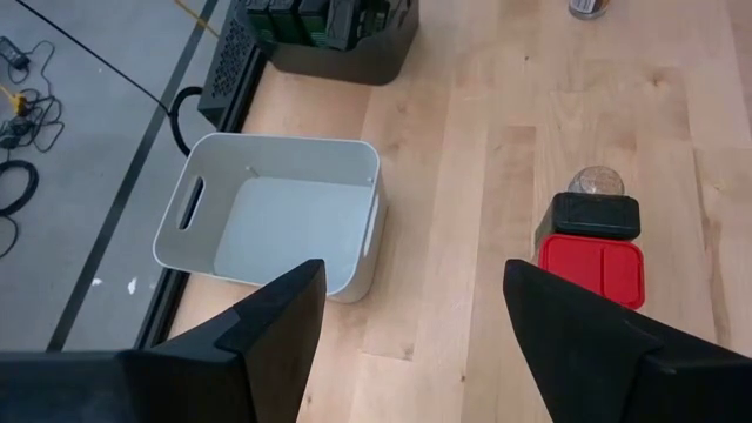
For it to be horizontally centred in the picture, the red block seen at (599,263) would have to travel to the left.
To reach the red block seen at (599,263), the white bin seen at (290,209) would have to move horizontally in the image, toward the right.
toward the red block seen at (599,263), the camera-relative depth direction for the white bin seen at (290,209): closer
